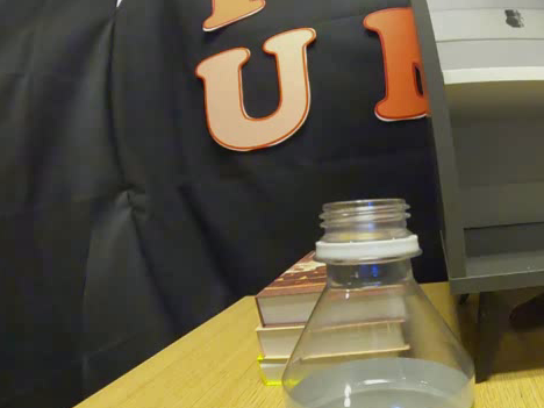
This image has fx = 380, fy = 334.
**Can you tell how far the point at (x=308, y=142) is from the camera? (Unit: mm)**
778

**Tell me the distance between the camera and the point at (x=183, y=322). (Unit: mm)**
962

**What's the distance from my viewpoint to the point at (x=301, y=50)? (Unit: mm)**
772

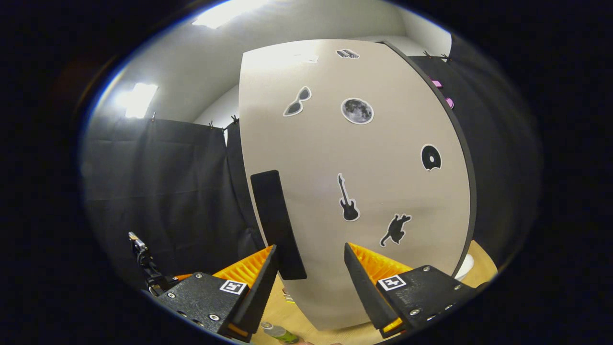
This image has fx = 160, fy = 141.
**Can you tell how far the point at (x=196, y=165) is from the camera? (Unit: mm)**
573

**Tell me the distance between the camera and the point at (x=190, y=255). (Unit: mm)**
642

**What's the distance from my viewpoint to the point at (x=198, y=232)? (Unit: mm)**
592

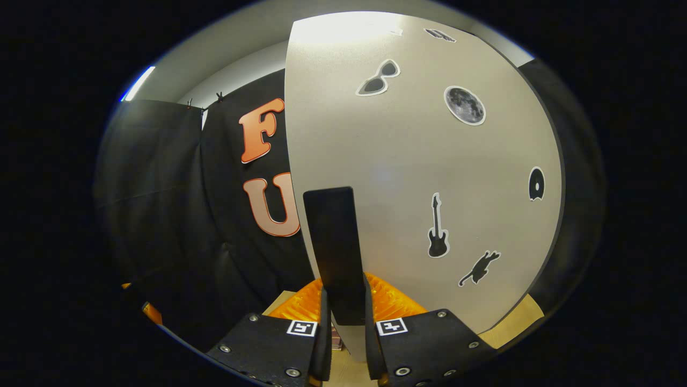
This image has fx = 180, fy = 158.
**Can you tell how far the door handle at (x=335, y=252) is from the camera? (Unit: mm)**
109

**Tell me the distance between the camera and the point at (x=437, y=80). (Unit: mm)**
104

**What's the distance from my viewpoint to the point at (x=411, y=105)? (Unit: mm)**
115

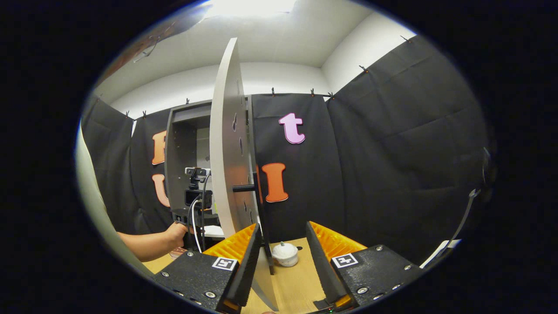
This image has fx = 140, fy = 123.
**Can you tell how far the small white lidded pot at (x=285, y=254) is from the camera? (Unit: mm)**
445

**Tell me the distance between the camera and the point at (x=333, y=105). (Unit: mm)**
851

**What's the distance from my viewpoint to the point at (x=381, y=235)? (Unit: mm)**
479

